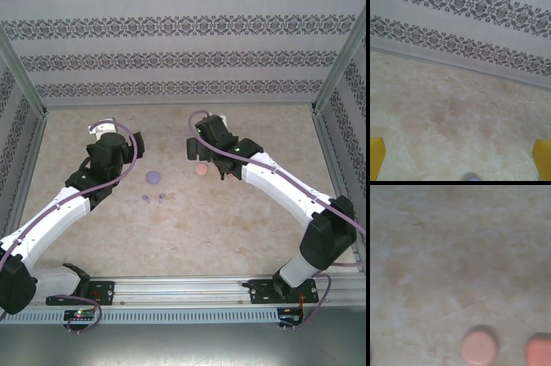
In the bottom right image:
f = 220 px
check: width of the pink case at [478, 349] < 3 cm? True or false? Answer: false
Based on this photo, what's the distance between the orange case at [550, 355] and the pink case at [478, 349], in centimetres? Use a full sentence. Answer: A string stretched from the orange case at [550, 355] to the pink case at [478, 349] would measure 9.2 cm.
What's the distance from my viewpoint to the pink case at [478, 349], in centimetres? Use a full sentence. Answer: From the lens, the pink case at [478, 349] is about 28.5 cm away.
If I'm looking through this camera, how far away is the orange case at [550, 355], in centimetres? Use a full sentence. Answer: The orange case at [550, 355] appears at a camera distance of 27.8 cm.
